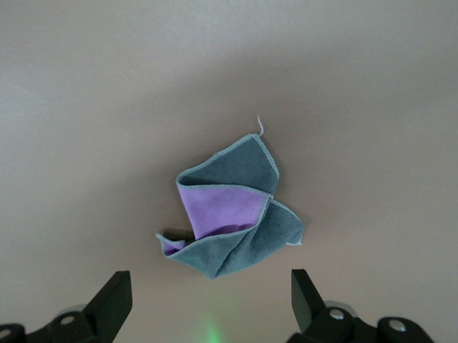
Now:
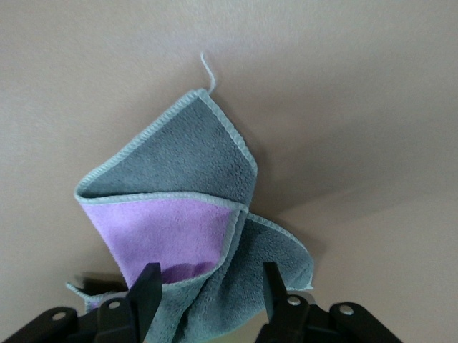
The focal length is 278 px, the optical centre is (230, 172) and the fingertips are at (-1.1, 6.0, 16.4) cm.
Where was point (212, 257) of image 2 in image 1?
[251, 221]
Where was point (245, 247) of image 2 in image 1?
[267, 217]
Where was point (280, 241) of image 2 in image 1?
[286, 215]
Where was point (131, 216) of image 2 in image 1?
[205, 196]
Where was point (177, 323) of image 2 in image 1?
[225, 257]
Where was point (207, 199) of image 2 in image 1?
[251, 190]
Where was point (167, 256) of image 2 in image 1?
[221, 220]
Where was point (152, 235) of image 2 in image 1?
[214, 208]
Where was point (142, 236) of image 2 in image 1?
[208, 208]
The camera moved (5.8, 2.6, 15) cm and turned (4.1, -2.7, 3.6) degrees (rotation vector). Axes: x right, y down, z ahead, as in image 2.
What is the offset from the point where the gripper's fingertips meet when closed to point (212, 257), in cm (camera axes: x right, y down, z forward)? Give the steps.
In image 1: (251, 221)
Lens distortion: small
Corrected for the turn = (251, 221) rotated by (-4.1, 2.7, -3.6) degrees = (268, 240)
Disparity in x = 268 - 212 = 56 px
Pixels from centre = 268 - 230 = 38 px
Depth = (focal length × move right - pixels from centre × move ahead) / disparity = (278 × 5.8 - 38 × 15) / 56 = (1612.4 - 570) / 56 = 1042.4 / 56 = 18.6 cm
Right of the camera = (x - centre x) × depth / focal length = (212 - 230) × 18.6 / 278 = -1.2 cm
Down from the camera = (y - centre y) × depth / focal length = (257 - 172) × 18.6 / 278 = 5.7 cm
From the fingertips = (right, down, depth) - fingertips = (-1.2, 5.7, 18.6) - (-1.1, 6.0, 16.4) = (-0.1, -0.3, 2.2) cm
Between the fingers? no
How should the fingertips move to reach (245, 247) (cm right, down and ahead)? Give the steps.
In image 1: (267, 217)
Lens distortion: small
Corrected for the turn = (267, 217) rotated by (-4.1, 2.7, -3.6) degrees = (285, 235)
Disparity in x = 285 - 245 = 40 px
Pixels from centre = 285 - 230 = 55 px
Depth = (focal length × move right - pixels from centre × move ahead) / disparity = (278 × 5.8 - 55 × 15) / 40 = (1612.4 - 825) / 40 = 787.4 / 40 = 19.7 cm
Right of the camera = (x - centre x) × depth / focal length = (245 - 230) × 19.7 / 278 = 1.1 cm
Down from the camera = (y - centre y) × depth / focal length = (247 - 172) × 19.7 / 278 = 5.3 cm
From the fingertips = (right, down, depth) - fingertips = (1.1, 5.3, 19.7) - (-1.1, 6.0, 16.4) = (2.2, -0.7, 3.3) cm
Between the fingers? no
